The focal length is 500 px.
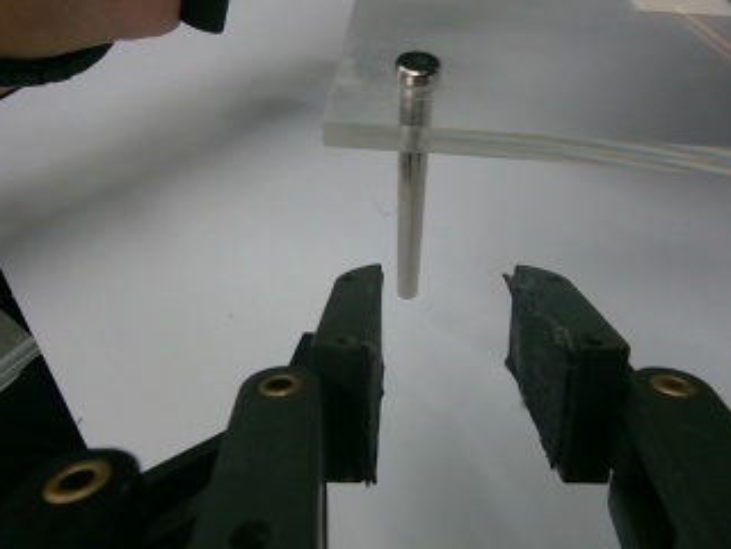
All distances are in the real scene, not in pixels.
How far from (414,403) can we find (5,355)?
1.51 meters

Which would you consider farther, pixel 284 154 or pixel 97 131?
pixel 97 131

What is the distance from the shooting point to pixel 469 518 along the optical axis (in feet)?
0.43

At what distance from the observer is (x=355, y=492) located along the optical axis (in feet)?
0.47

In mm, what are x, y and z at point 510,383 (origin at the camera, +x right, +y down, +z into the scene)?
(45, 34, 150)

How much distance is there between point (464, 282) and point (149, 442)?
125 millimetres

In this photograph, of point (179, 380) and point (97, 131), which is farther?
point (97, 131)

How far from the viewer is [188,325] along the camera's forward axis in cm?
21.1

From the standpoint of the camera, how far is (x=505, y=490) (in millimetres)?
131

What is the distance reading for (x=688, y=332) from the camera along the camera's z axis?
0.465 feet

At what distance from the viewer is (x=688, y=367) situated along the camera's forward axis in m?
0.14

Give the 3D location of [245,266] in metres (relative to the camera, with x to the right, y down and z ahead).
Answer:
(-0.052, -0.004, 0.225)

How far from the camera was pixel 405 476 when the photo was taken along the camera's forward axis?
14.3cm

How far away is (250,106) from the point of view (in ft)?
1.07

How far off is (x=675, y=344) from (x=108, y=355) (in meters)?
0.21

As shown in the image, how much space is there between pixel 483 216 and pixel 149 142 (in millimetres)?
240

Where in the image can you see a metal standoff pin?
(410,195)

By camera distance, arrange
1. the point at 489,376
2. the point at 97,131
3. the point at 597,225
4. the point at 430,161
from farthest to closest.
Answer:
the point at 97,131, the point at 430,161, the point at 597,225, the point at 489,376
